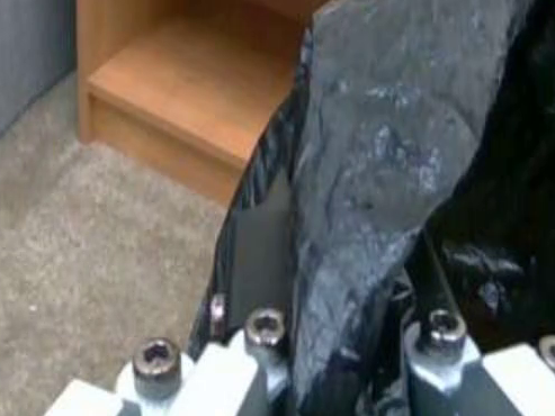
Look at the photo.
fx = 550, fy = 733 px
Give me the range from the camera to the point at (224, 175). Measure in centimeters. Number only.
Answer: 62.0
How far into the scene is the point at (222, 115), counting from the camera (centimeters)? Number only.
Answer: 63.2
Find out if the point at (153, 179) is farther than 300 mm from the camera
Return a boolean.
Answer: True
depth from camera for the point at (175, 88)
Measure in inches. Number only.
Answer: 25.5
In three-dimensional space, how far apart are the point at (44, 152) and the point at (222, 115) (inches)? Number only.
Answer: 8.2
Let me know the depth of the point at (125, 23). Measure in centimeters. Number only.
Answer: 65.3
